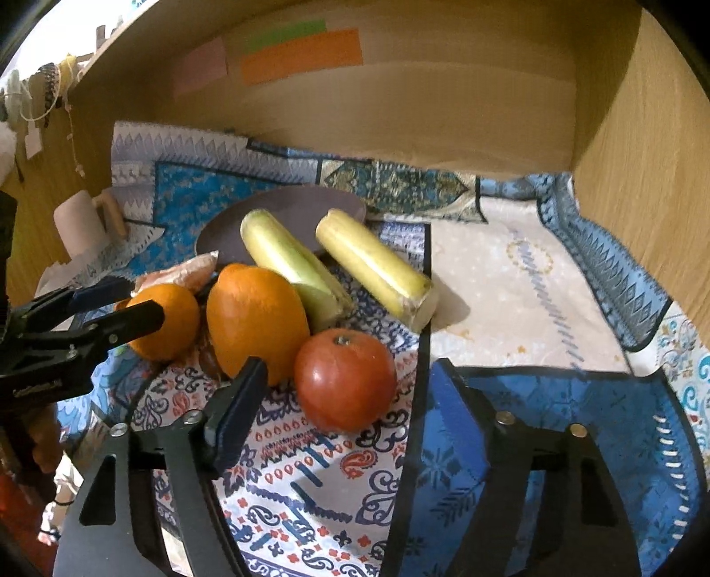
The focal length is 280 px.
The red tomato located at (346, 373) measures forty-five millimetres across.
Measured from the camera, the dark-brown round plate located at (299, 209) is three hundred thirty-five millimetres away.
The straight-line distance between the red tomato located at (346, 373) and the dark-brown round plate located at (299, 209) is two hundred seventy-four millimetres.
